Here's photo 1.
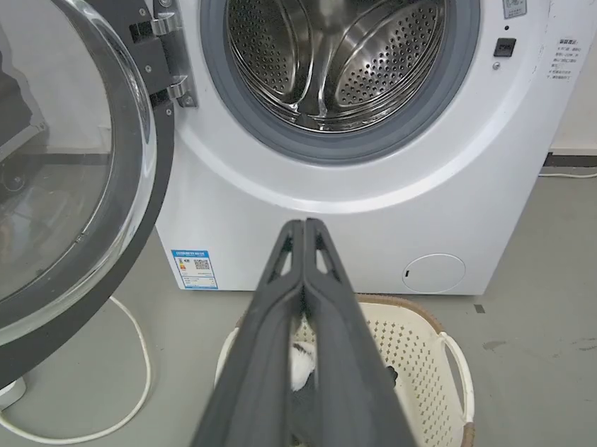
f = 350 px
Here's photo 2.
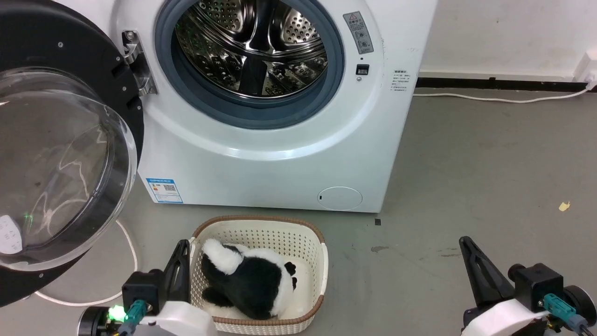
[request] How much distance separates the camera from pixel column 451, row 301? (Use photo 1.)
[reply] Close to 69.5 centimetres.
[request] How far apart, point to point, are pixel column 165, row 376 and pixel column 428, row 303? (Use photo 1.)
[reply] Just about 51.8 centimetres.
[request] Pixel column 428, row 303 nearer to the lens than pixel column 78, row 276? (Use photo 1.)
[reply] No
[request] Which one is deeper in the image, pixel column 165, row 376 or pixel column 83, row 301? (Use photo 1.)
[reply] Pixel column 165, row 376 is deeper.
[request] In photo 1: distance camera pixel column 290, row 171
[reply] 53.4 centimetres.
